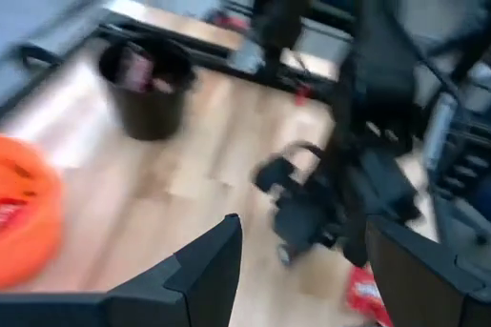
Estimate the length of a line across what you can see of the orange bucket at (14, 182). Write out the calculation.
Real size: about 15.7 cm
Edge pixels: (15, 139), (15, 283)
Apparent size = 283 - 139 = 144 px
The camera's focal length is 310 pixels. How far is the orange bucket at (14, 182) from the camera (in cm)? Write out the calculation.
Distance = focal length * real size / apparent size = 310 * 15.7 / 144 = 33.8 cm
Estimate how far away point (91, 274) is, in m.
0.371
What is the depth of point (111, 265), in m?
0.382
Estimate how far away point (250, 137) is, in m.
0.572
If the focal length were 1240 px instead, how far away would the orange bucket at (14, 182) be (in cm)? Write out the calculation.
Distance = focal length * real size / apparent size = 1240 * 15.7 / 144 = 135.2 cm
